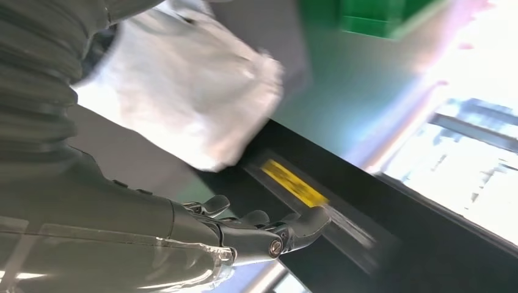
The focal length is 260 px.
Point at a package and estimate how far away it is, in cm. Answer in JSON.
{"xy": [182, 85], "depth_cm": 26.1}
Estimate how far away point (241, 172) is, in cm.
36.3
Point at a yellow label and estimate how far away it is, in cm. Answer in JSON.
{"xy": [272, 168], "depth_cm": 35.0}
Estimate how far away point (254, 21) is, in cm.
37.4
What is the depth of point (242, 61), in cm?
28.1
